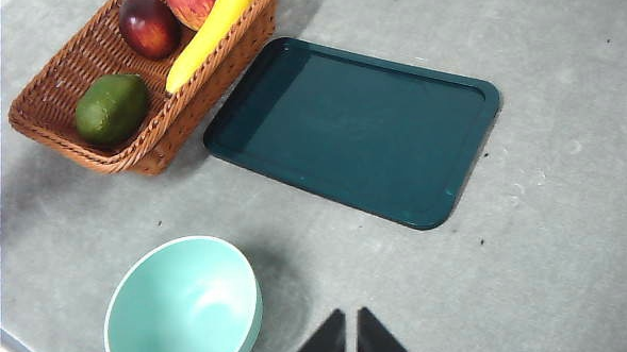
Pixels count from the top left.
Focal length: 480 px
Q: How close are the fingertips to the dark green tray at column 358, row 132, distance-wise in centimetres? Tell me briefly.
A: Around 35.5 cm to the dark green tray at column 358, row 132.
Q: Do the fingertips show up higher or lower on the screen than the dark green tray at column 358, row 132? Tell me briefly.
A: The fingertips are lower in the photo.
